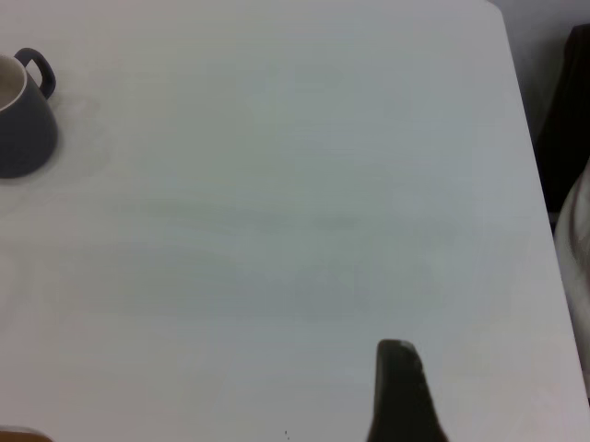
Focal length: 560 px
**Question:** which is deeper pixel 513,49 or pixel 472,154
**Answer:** pixel 513,49

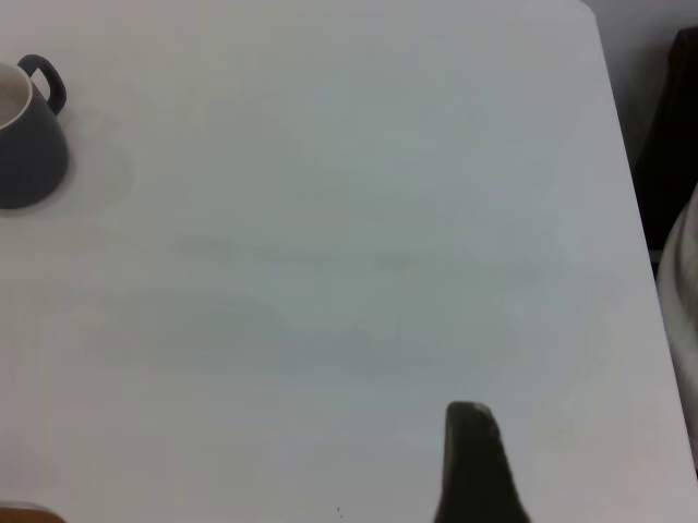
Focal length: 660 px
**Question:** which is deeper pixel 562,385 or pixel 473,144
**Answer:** pixel 473,144

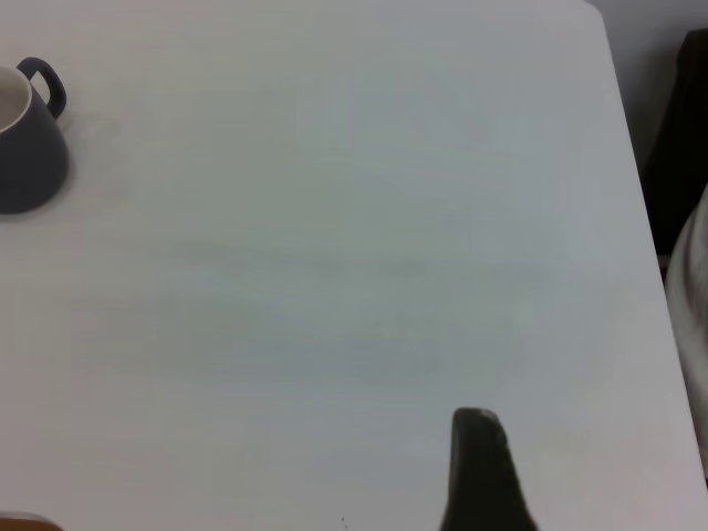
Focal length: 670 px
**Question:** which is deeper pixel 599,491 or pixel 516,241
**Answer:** pixel 516,241

